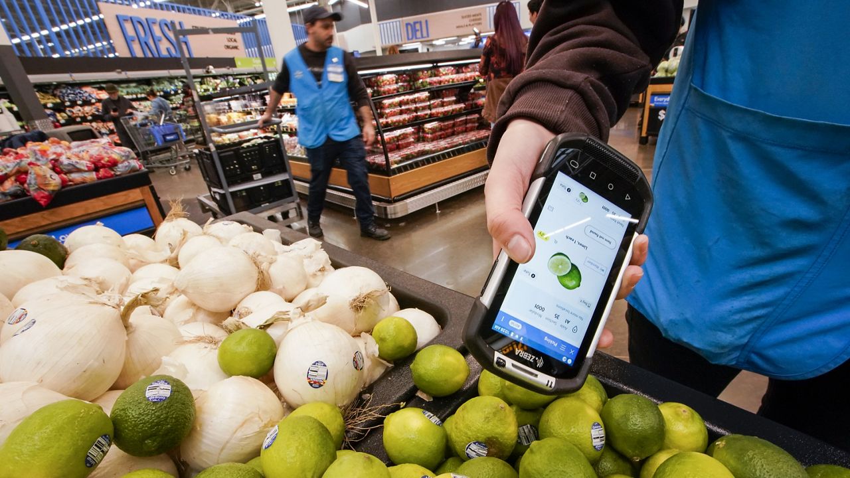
Jaw opening for the white onion at pixel column 230, row 423? (in m) Answer: 0.08 m.
Which would need a longer box to fit in, the rugged handheld scanner at pixel column 563, row 266 or the green lime at pixel column 755, row 457? Answer: The rugged handheld scanner.
Is the white onion at pixel column 230, row 423 or is the green lime at pixel column 755, row 457 the farther one from the camera? Answer: The white onion.
Before I do anything, I need to know how wide the rugged handheld scanner at pixel column 563, row 266 is. (in m) Answer: 0.08 m.
